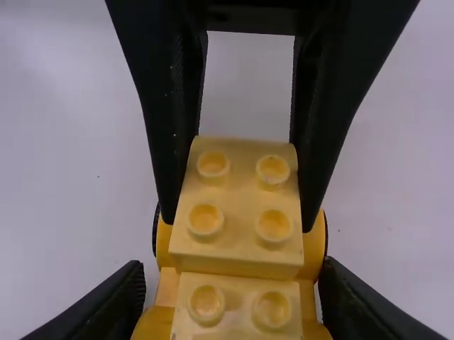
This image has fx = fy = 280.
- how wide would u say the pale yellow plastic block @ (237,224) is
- About 3.2cm.
